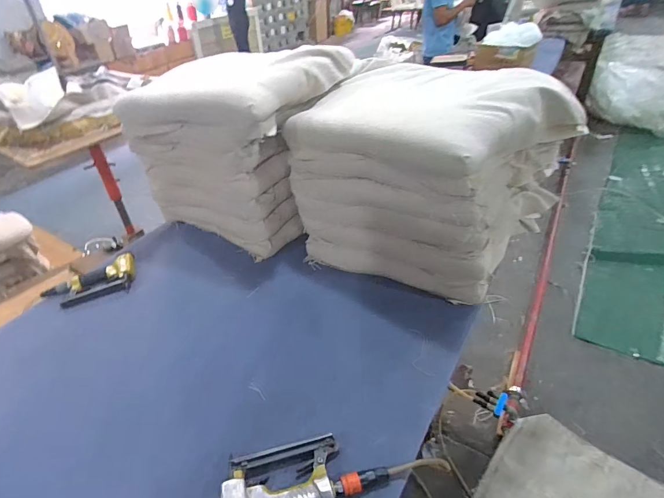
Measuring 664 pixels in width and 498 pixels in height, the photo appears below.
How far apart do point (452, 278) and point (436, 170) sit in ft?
0.873

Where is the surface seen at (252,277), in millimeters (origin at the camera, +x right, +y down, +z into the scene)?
(-215, 77, 1010)

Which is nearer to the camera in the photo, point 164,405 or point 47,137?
point 164,405

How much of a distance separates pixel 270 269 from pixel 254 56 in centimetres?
61.8

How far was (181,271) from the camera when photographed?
3.452 feet

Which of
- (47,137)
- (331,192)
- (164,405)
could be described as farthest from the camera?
(47,137)

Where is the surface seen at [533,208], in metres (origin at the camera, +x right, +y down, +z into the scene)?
(0.551, -0.111, 1.117)

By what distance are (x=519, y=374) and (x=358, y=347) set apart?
1.072m

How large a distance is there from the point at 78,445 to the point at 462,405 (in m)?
1.263

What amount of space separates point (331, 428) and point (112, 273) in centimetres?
74.8

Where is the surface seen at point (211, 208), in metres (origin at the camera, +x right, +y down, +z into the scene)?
(-0.342, -0.113, 1.051)

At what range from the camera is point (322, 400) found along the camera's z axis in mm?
737

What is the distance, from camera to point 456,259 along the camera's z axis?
2.766 feet

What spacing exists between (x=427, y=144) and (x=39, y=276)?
2.314 m

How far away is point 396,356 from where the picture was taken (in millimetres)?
799

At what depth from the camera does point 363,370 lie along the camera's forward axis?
0.777 metres

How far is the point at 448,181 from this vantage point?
2.330 feet

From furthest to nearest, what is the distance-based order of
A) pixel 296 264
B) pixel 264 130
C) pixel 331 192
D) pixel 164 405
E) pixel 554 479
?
pixel 554 479
pixel 296 264
pixel 331 192
pixel 264 130
pixel 164 405

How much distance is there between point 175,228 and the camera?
123.1 centimetres

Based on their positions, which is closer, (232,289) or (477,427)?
(232,289)

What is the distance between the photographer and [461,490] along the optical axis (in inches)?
50.71

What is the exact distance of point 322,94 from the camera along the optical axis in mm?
972
